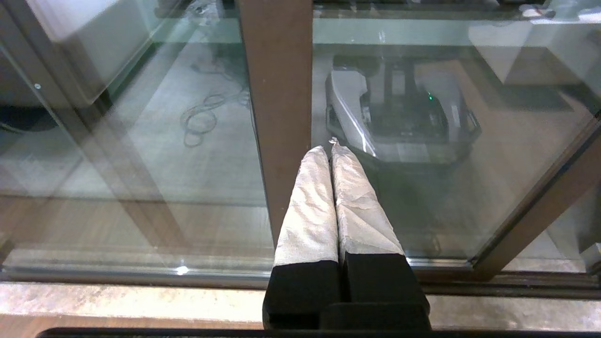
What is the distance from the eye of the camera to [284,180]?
1.184ft

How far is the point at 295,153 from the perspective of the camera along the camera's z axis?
32.4 centimetres

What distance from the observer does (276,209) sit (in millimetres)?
416

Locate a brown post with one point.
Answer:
[277,93]

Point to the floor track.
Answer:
(140, 277)
